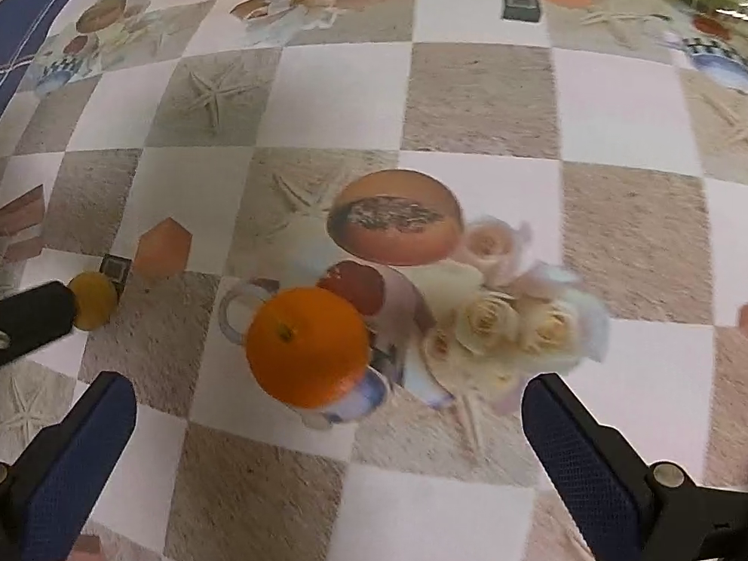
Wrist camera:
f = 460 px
For my lab report, what is the width of the orange near (308, 340)? Use a full sentence.
=> The width of the orange near (308, 340) is 3.8 cm.
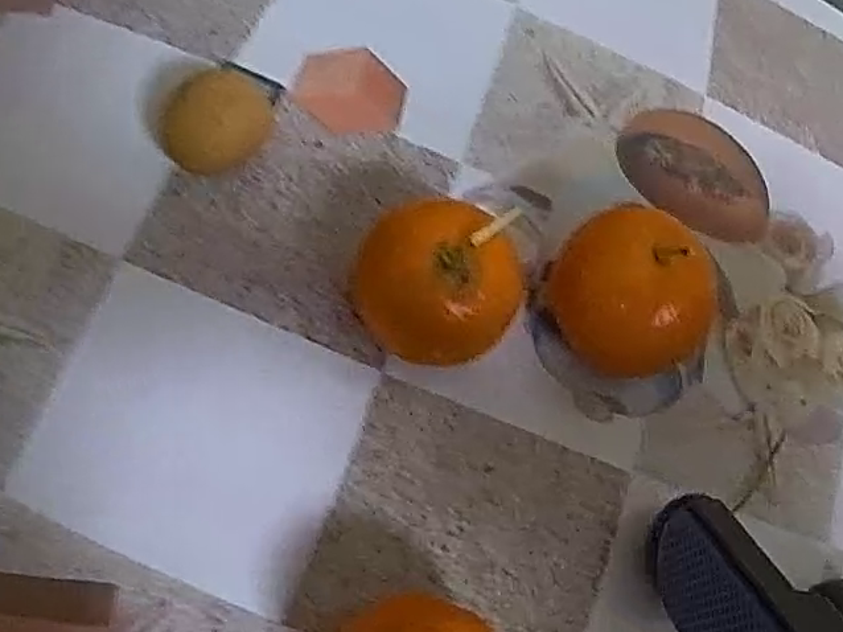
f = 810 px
For my lab report, what is the width of the small tan fruit near (217, 122)? Use a full sentence.
=> The width of the small tan fruit near (217, 122) is 2.8 cm.
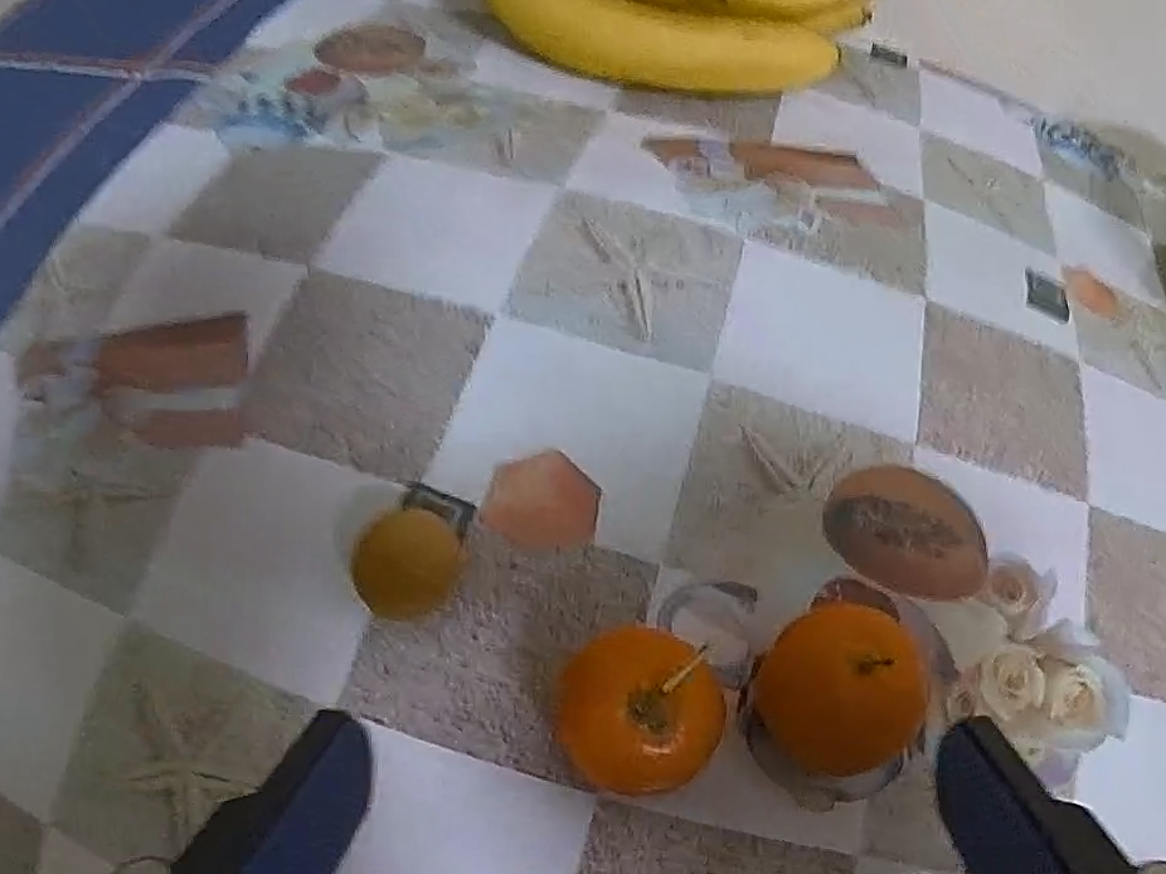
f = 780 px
For my lab report, what is the width of the small tan round fruit near (406, 561)? Use a full sentence.
=> The width of the small tan round fruit near (406, 561) is 2.7 cm.
